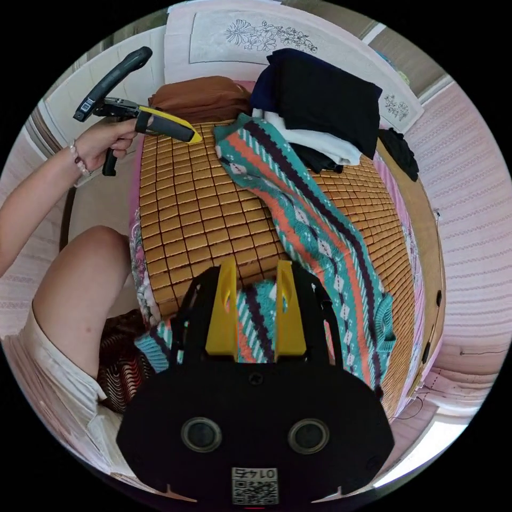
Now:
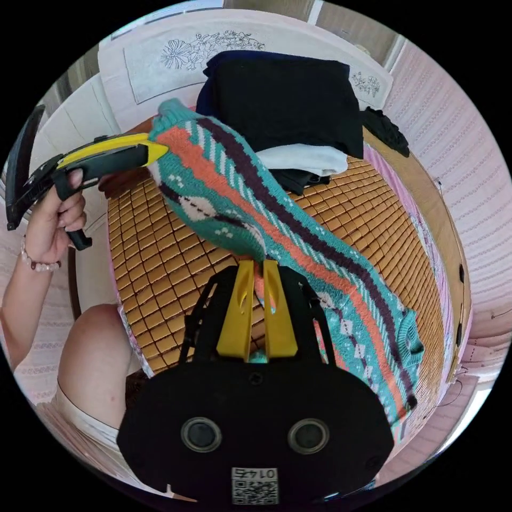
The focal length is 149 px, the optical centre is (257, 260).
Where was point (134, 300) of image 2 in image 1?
[155, 217]
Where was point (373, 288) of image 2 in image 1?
[362, 261]
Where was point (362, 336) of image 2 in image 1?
[348, 298]
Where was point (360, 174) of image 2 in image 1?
[367, 176]
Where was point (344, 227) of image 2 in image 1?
[346, 208]
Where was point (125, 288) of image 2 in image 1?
[148, 205]
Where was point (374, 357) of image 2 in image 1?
[354, 324]
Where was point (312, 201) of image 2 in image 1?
[325, 181]
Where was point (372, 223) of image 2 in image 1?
[369, 215]
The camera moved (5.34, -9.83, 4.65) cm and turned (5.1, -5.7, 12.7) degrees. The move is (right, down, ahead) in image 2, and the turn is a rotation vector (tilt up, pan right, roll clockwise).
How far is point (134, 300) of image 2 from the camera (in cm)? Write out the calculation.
In image 1: (155, 217)
Lens distortion: too large to triangulate
Depth by eye ≈ 22.6 cm
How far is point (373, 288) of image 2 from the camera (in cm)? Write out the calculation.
In image 1: (362, 261)
Lens distortion: too large to triangulate
Depth by eye ≈ 25.6 cm
